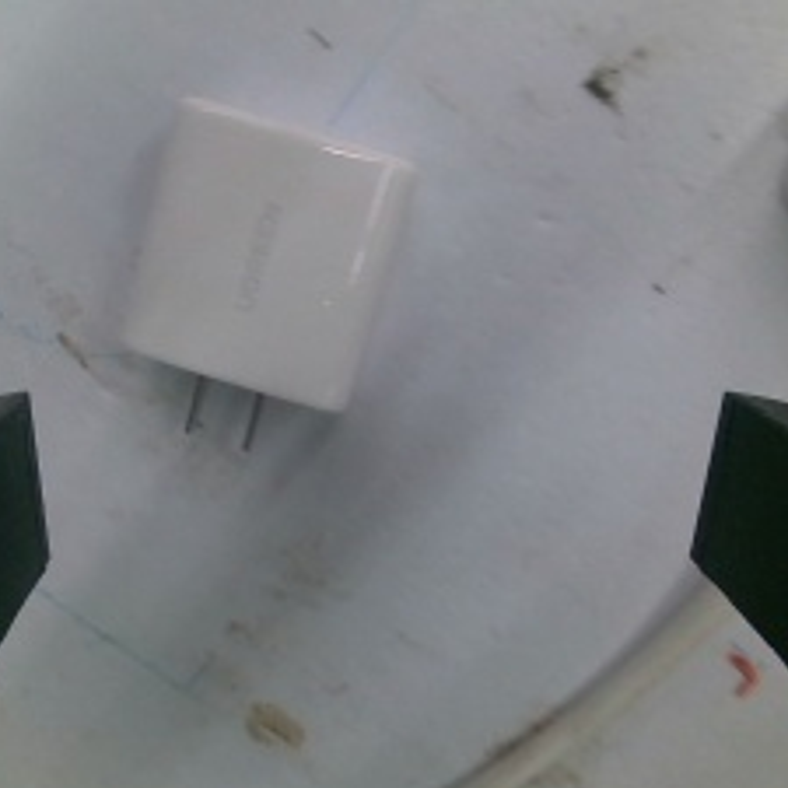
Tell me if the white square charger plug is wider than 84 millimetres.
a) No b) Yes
a) No
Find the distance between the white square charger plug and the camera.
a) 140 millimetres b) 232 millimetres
a) 140 millimetres
